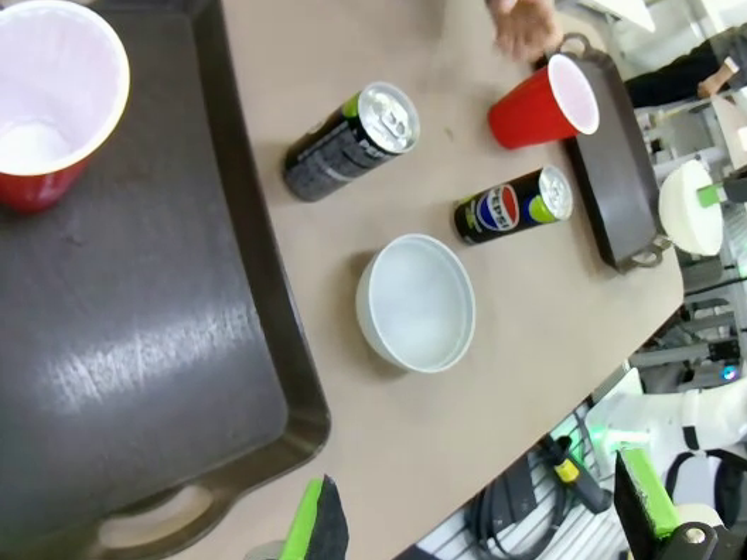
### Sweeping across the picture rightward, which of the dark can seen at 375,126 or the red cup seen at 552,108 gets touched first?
the dark can

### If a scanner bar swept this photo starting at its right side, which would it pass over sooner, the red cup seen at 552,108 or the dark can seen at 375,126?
the red cup

